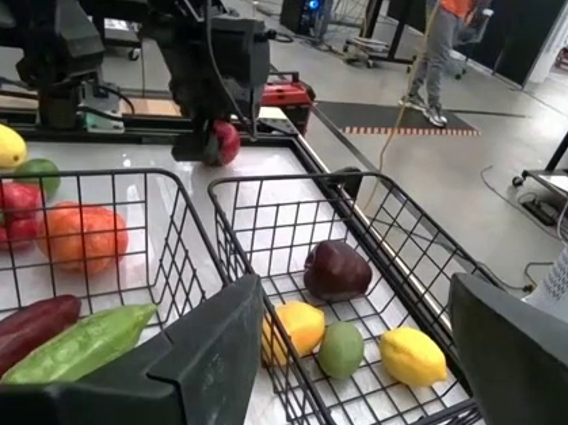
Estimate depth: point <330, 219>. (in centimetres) 66.6
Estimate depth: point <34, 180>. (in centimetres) 51.4
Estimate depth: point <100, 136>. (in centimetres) 70.8
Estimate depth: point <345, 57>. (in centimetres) 520.4
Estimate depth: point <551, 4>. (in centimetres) 487.7
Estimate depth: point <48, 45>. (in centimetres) 59.0
